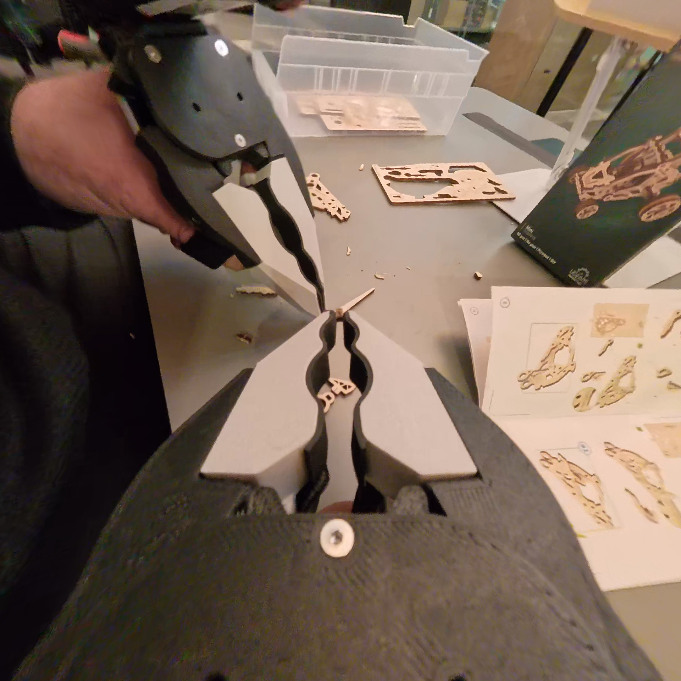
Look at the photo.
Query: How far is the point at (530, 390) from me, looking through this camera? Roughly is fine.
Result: about 19 cm
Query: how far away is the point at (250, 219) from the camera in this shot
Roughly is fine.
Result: about 16 cm
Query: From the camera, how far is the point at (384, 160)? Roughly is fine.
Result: about 40 cm
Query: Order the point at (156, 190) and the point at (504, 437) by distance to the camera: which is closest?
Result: the point at (504, 437)
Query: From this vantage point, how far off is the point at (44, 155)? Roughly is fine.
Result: about 14 cm
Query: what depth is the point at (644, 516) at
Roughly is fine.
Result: about 16 cm
